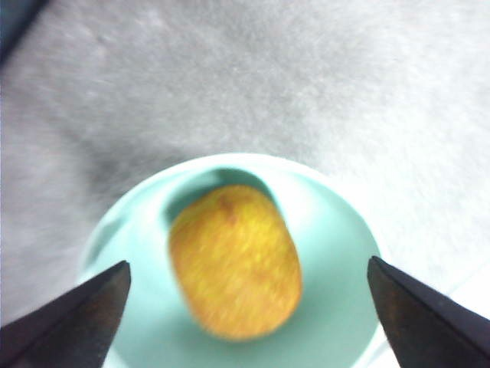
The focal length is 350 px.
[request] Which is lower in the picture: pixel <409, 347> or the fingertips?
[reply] pixel <409, 347>
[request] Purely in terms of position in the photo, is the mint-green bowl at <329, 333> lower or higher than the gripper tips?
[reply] lower
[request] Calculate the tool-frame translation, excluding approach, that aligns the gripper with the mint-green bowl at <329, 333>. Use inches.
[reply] 1.4 inches right, 1.9 inches down
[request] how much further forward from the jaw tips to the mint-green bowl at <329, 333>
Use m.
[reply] approx. 0.021 metres
